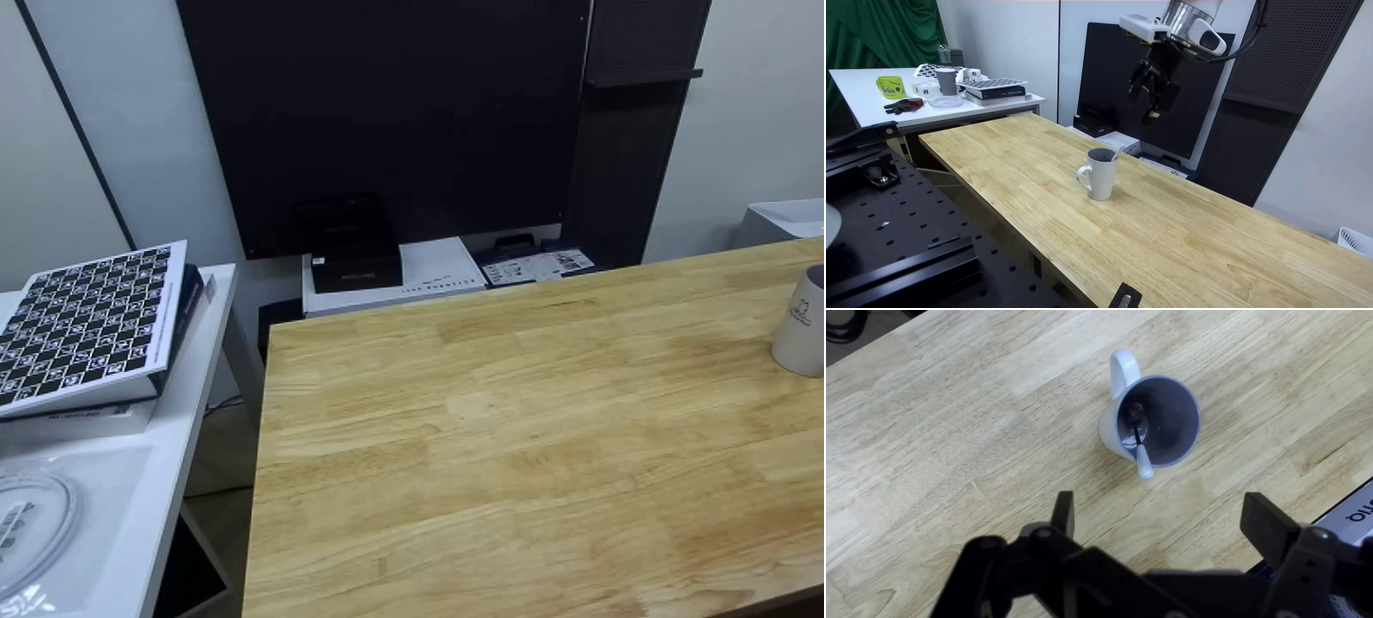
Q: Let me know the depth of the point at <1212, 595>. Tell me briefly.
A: Relative to the camera, the point at <1212, 595> sits at a depth of 8.7 cm.
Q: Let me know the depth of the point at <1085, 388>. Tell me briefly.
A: Relative to the camera, the point at <1085, 388> sits at a depth of 39.8 cm.
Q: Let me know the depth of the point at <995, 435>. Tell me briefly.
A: Relative to the camera, the point at <995, 435> sits at a depth of 38.4 cm.
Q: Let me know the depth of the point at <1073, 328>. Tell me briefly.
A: Relative to the camera, the point at <1073, 328> sits at a depth of 39.0 cm.
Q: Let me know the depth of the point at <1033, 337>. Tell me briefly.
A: Relative to the camera, the point at <1033, 337> sits at a depth of 38.3 cm.
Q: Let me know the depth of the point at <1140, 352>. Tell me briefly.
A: Relative to the camera, the point at <1140, 352> sits at a depth of 40.7 cm.
